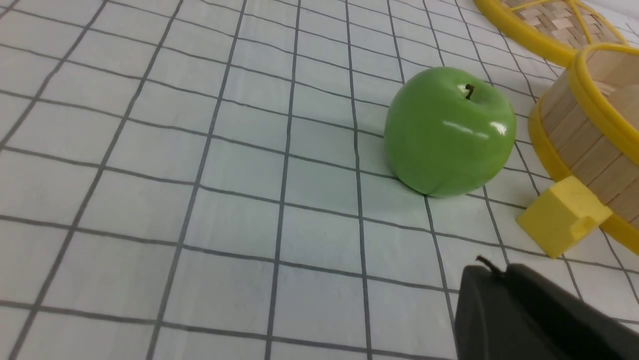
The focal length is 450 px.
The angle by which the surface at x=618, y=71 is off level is 82°.
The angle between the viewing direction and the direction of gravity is 46°.
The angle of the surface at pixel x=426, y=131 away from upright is 16°.
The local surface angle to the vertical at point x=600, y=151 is 4°.
